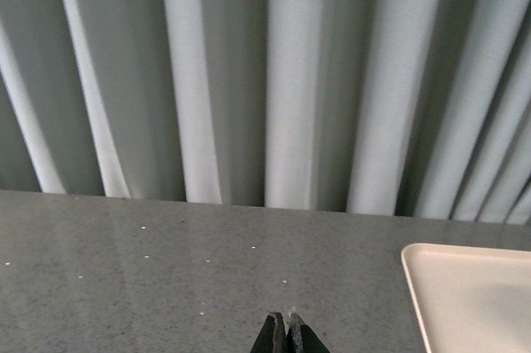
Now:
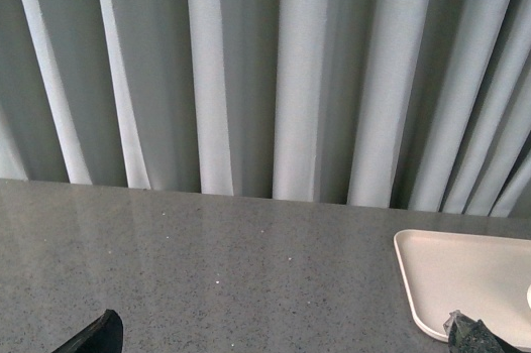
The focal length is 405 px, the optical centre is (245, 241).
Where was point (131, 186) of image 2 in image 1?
[109, 194]
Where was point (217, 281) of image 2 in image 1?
[202, 313]
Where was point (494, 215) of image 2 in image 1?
[510, 222]
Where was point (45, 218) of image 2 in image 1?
[11, 235]
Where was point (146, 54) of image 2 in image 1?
[118, 49]
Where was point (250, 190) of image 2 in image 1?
[241, 195]
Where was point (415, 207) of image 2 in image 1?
[423, 213]
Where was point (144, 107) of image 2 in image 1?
[118, 108]
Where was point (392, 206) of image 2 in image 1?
[397, 213]
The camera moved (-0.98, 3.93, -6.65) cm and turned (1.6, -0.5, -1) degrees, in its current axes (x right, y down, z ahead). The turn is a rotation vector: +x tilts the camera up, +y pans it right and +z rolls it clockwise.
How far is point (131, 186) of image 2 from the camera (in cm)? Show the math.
In image 1: (109, 194)
Lens distortion: small
Corrected for the turn = (109, 194) rotated by (-1.6, 0.5, 1) degrees = (114, 203)
Parallax in x = 114 - 131 = -17 px
Pixels from centre = 114 - 245 = -131 px
Depth = (focal length × move right - pixels from centre × move ahead) / parallax = (405 × (-0.98) - (-131) × (-6.65)) / (-17) = (-396.9 - 871.15) / (-17) = -1268.05 / (-17) = 74.6 cm
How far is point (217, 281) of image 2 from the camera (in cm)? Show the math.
In image 1: (202, 313)
Lens distortion: small
Corrected for the turn = (202, 313) rotated by (-1.6, 0.5, 1) degrees = (204, 324)
Parallax in y = 324 - 281 = 43 px
Pixels from centre = 324 - 241 = 83 px
Depth = (focal length × move down - pixels from centre × move ahead) / parallax = (405 × 3.93 - 83 × (-6.65)) / 43 = (1591.65 - (-551.95)) / 43 = 2143.6 / 43 = 49.9 cm
